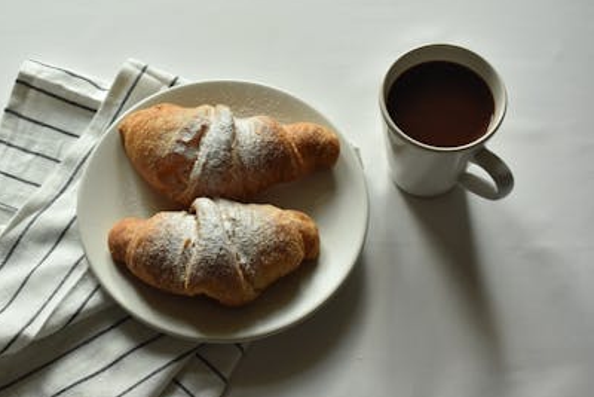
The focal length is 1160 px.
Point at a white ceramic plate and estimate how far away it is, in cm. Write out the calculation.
Pixel: (306, 194)
Opposite edges: (80, 229), (366, 220)
Size in the image = sqrt((366 - 80)^2 + (229 - 220)^2) = 286 px
True size: about 20.1 cm
Distance from the camera = focal length * true size / size in the image = 1160 * 20.1 / 286 = 81.5 cm
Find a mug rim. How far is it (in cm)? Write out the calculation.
Pixel: (472, 54)
Opposite edges: (380, 88), (505, 106)
Size in the image = sqrt((505 - 380)^2 + (106 - 88)^2) = 126 px
True size: about 8.6 cm
Distance from the camera = focal length * true size / size in the image = 1160 * 8.6 / 126 = 79.2 cm
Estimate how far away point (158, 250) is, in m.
0.776
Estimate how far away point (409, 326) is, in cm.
81.2
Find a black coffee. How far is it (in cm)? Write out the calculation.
Pixel: (441, 104)
Opposite edges: (388, 95), (492, 112)
Size in the image = sqrt((492 - 388)^2 + (112 - 95)^2) = 105 px
True size: about 7.3 cm
Distance from the camera = focal length * true size / size in the image = 1160 * 7.3 / 105 = 80.6 cm
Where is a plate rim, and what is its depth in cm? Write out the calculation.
Pixel: (222, 338)
Opposite edges: (79, 192), (367, 231)
Size in the image = sqrt((367 - 79)^2 + (231 - 192)^2) = 291 px
True size: about 20.7 cm
Distance from the camera = focal length * true size / size in the image = 1160 * 20.7 / 291 = 82.5 cm
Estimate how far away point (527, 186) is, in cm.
84.7
